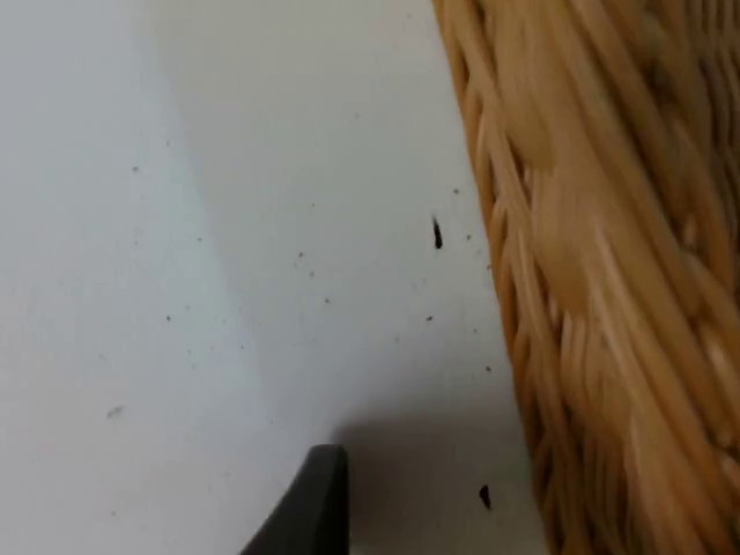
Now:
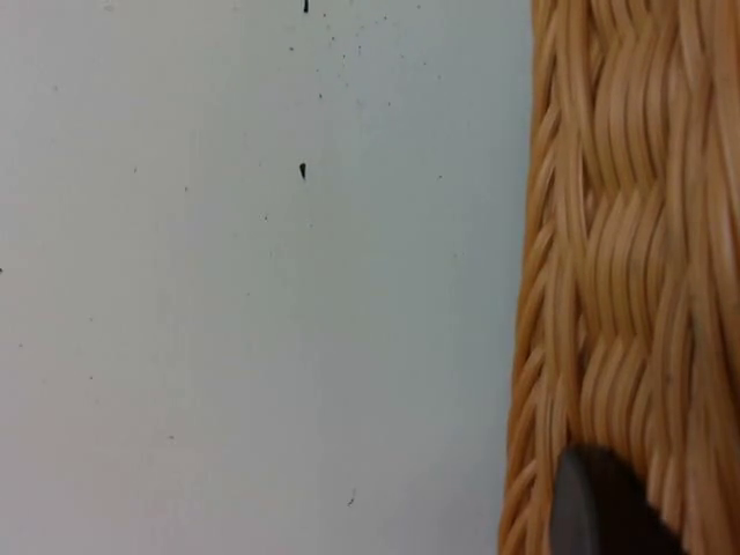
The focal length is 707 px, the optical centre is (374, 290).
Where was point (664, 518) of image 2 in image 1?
on the gripper
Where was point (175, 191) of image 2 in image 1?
out of view
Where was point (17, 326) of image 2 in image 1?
out of view
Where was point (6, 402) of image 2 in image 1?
out of view
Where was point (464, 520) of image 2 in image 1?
out of view
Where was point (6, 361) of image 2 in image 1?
out of view
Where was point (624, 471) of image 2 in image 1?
on the gripper
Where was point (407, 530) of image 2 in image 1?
out of view
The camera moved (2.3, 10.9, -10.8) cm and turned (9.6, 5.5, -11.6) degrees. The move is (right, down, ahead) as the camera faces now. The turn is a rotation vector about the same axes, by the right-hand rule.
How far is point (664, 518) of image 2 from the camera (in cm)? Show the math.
Match in image 1: it moves with the camera, so can't triangulate
Estimated depth: about 8.8 cm
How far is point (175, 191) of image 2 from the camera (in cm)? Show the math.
Match in image 1: out of view, so can't triangulate
Estimated depth: about 22.0 cm
